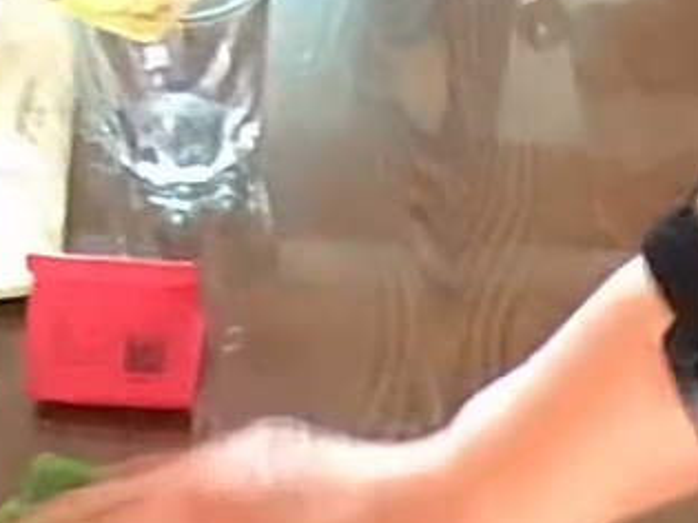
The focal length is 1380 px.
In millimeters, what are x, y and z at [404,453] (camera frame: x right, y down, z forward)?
(17, 58, 415)

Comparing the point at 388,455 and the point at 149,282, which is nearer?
the point at 388,455

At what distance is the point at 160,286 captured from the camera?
47.5 cm

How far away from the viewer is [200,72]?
1.894 feet

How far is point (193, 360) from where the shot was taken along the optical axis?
0.484 meters

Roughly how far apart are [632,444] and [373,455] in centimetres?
9.1

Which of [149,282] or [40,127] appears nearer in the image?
[149,282]

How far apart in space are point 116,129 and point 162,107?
0.023 meters

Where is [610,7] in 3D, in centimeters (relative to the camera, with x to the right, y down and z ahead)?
(44.5, -43.1, 235.8)

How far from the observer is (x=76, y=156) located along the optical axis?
0.573 meters

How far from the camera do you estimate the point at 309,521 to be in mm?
383

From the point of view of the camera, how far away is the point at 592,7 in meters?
2.350

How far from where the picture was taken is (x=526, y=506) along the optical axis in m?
0.371

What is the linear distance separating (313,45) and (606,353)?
30.2 cm

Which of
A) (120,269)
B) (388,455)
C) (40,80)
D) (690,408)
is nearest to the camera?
(690,408)

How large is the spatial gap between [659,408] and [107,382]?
211 millimetres

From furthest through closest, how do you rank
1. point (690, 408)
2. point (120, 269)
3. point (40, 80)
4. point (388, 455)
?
1. point (40, 80)
2. point (120, 269)
3. point (388, 455)
4. point (690, 408)

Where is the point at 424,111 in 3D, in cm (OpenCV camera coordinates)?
(3.4, -6.7, 61.9)

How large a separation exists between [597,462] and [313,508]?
0.081m

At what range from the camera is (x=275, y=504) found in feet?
1.268

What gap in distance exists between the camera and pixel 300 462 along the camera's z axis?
41.9 centimetres

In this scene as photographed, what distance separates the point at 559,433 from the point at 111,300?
18.0cm

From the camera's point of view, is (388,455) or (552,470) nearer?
(552,470)
